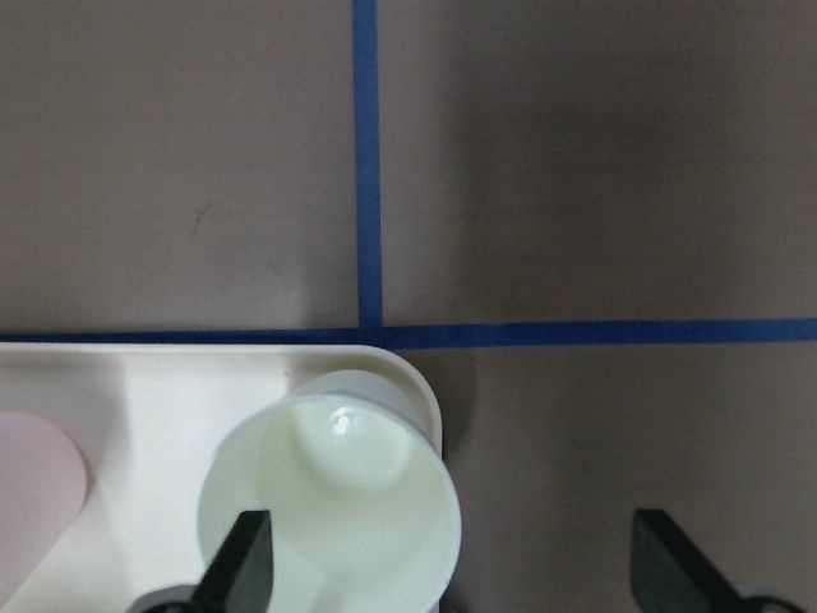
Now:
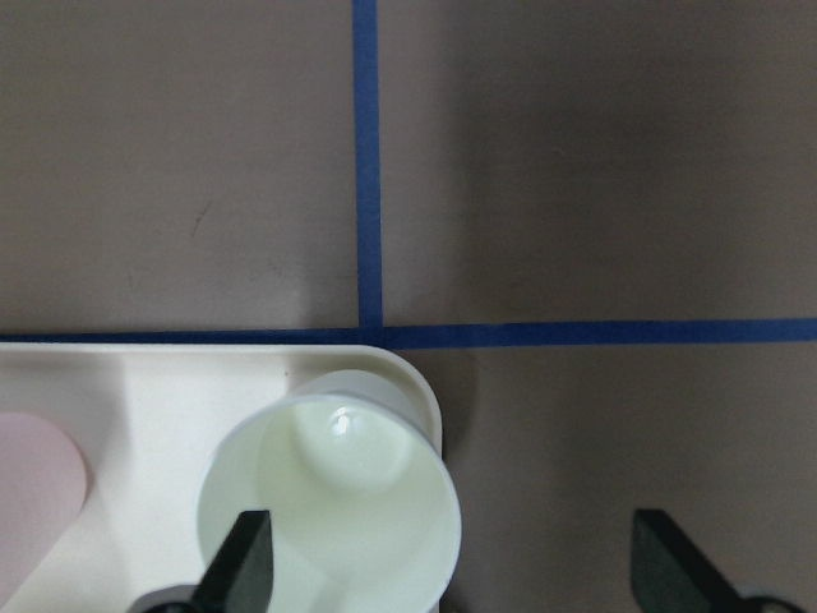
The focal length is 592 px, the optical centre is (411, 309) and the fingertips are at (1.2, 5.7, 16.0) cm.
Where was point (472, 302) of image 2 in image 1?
[472, 302]
